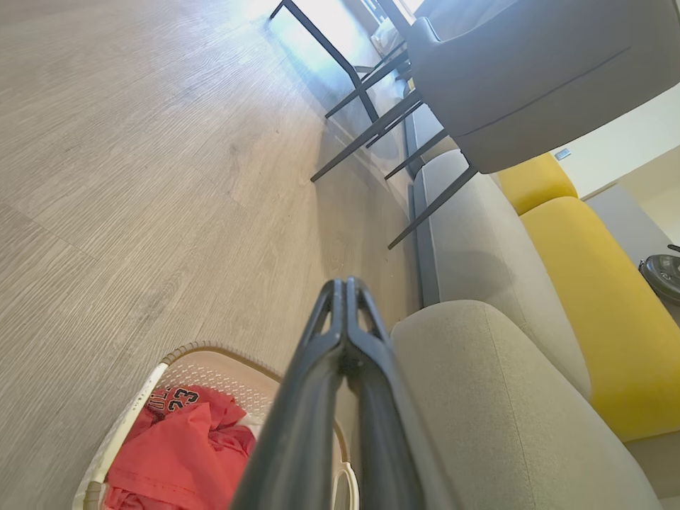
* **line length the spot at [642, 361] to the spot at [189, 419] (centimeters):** 153.3
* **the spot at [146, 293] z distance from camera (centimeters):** 55.7
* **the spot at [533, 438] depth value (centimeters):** 50.5
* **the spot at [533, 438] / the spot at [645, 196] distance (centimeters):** 254.8
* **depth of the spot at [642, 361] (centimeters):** 121.3
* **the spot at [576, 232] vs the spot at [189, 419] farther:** spot at [576, 232]
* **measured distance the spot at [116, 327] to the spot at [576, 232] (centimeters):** 192.7
